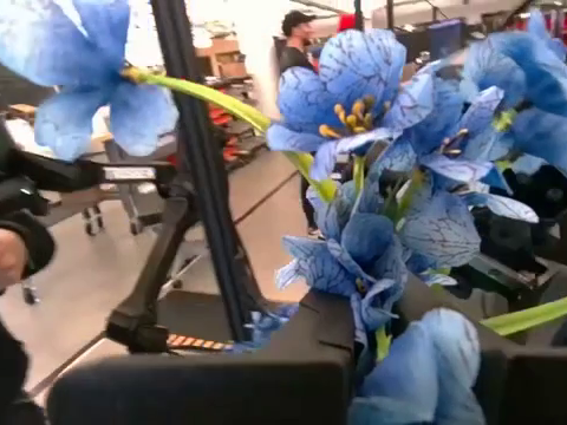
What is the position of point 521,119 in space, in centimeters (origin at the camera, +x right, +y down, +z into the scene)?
(7.4, -2.9, 11.2)

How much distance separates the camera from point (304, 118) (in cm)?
10.1

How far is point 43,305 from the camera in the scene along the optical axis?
3.043m

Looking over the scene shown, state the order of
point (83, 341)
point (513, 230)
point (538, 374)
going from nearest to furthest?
point (538, 374) → point (513, 230) → point (83, 341)

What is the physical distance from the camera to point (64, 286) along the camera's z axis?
3284mm

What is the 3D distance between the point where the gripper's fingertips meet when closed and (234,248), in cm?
43.7

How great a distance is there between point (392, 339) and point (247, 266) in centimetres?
49.6

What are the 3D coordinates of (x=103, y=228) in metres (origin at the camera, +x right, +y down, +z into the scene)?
(-1.941, 0.171, 4.327)

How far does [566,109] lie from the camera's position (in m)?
0.111

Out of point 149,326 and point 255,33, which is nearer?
point 149,326

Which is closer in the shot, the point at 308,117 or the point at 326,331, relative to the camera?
the point at 326,331

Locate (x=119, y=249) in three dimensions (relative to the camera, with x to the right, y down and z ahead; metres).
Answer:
(-1.537, 0.350, 3.765)

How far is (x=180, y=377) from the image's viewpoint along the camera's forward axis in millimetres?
34

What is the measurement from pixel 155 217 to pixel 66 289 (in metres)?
1.067

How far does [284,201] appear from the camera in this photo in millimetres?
3958

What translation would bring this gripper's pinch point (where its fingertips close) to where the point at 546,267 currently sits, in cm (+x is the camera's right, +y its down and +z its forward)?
(13.5, 1.5, 10.6)

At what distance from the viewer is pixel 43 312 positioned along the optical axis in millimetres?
2953

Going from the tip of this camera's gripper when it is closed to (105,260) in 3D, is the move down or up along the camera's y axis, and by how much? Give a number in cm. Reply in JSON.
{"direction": "down", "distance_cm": 41.3}

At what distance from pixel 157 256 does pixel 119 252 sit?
3.211 m

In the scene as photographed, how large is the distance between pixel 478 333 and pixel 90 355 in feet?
9.094

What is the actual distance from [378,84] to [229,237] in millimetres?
446

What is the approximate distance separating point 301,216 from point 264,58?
239.0cm

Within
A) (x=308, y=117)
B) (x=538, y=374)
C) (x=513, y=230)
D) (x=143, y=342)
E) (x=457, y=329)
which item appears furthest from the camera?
(x=143, y=342)

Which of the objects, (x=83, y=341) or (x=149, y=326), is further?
(x=83, y=341)

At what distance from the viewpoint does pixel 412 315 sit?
68 mm

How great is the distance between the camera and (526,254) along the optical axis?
8.51 inches

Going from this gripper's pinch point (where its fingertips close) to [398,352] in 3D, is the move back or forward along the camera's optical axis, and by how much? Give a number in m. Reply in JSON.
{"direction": "back", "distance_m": 0.039}
